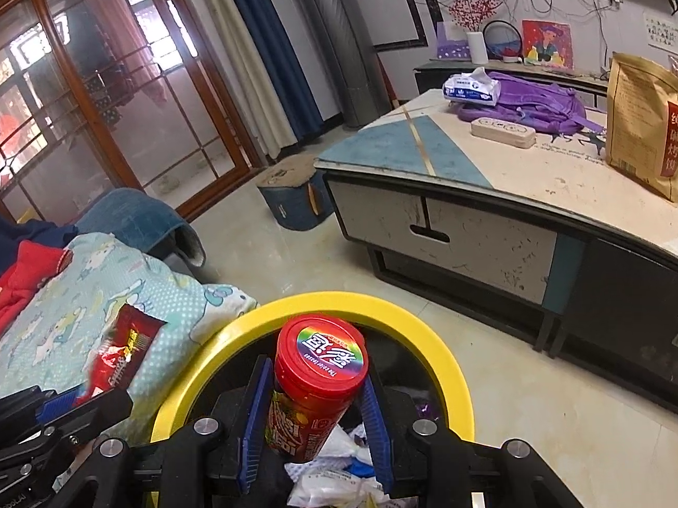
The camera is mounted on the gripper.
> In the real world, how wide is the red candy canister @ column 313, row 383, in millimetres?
29 mm
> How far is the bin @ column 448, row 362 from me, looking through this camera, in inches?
8.3 in
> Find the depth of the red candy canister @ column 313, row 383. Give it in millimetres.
99 mm
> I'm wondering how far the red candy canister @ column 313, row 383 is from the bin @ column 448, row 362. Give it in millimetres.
149 mm
